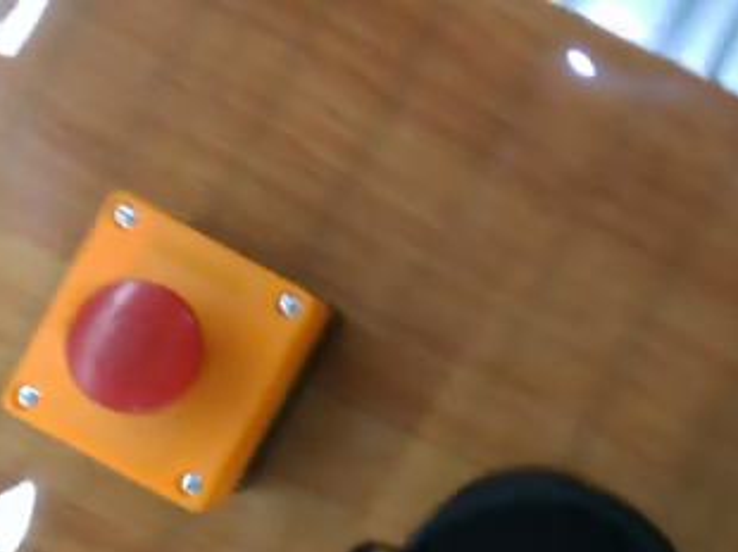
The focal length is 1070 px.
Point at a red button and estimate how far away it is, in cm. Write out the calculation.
Pixel: (165, 355)
Edges: (67, 346), (203, 346)
Size in the image = 203 - 67 = 136 px
Physical size: about 3.9 cm
Distance from the camera = focal length * physical size / size in the image = 1070 * 3.9 / 136 = 30.7 cm
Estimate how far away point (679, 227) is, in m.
0.385
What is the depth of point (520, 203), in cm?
38.7
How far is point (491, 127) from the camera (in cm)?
38.7
